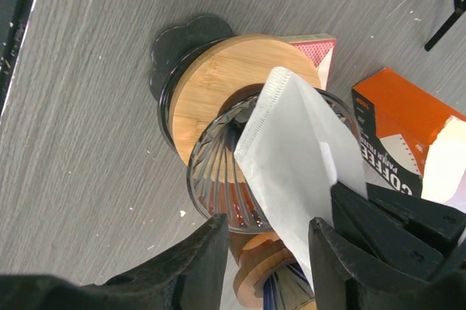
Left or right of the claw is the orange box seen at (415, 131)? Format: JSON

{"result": "right"}

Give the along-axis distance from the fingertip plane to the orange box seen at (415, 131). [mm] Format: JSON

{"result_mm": 162}

